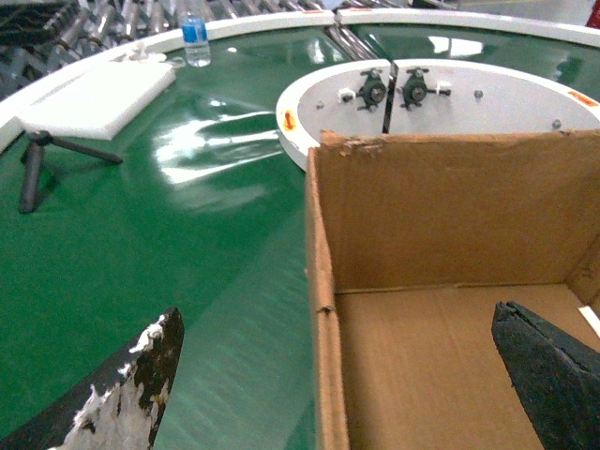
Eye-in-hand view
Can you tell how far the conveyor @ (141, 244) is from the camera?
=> 20.5 inches
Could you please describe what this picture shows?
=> An open, empty-looking cardboard box sits on a green surface between two dark gripper fingers, with pale curved edging, metal rails and a plastic bottle in the background.
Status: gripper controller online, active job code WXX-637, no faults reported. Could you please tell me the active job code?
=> WXX-637
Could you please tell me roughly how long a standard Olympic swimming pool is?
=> 50 metres
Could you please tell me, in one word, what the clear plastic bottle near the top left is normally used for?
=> Drinking
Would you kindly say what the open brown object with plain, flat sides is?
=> A cardboard box
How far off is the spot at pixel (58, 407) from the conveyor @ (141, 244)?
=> 19.4 inches
